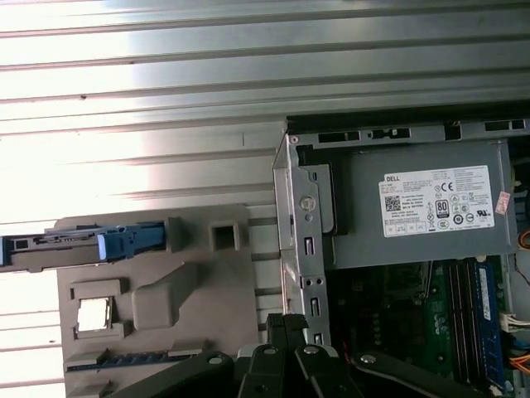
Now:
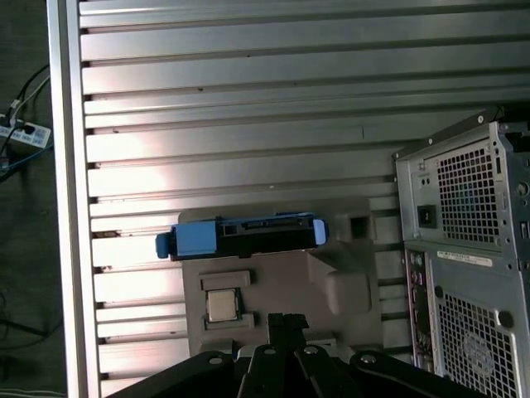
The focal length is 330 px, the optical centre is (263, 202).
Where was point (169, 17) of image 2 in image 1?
[49, 24]
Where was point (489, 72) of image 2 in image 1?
[375, 78]
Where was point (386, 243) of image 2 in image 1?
[265, 252]
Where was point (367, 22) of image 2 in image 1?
[250, 28]
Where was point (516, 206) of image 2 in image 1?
[300, 221]
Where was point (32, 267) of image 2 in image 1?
out of view
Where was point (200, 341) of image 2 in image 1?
[71, 350]
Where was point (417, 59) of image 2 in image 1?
[301, 65]
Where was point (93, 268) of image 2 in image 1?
out of view
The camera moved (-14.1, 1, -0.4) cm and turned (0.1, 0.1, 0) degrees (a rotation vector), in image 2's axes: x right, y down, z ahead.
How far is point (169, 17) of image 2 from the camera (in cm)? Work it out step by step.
Match in image 1: (49, 24)
Lens distortion: small
Corrected for the turn = (49, 24) rotated by (-0.1, -0.1, 0) degrees = (48, 25)
Shift in x = 48 - 169 = -121 px
Pixels from centre = 48 - 263 = -215 px
Depth = (focal length * move right - pixels from centre * move ahead) / shift = (330 * (-14.1) - (-215) * (-0.4)) / (-121) = (-4653 - 86) / (-121) = -4739 / (-121) = 39.2 cm
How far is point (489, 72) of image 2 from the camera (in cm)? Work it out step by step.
Match in image 1: (375, 78)
Lens distortion: small
Corrected for the turn = (375, 78) rotated by (-0.1, -0.1, 0) degrees = (374, 79)
Shift in x = 374 - 489 = -115 px
Pixels from centre = 374 - 263 = 111 px
Depth = (focal length * move right - pixels from centre * move ahead) / shift = (330 * (-14.1) - 111 * (-0.4)) / (-115) = (-4653 - (-44.4)) / (-115) = -4608.6 / (-115) = 40.1 cm
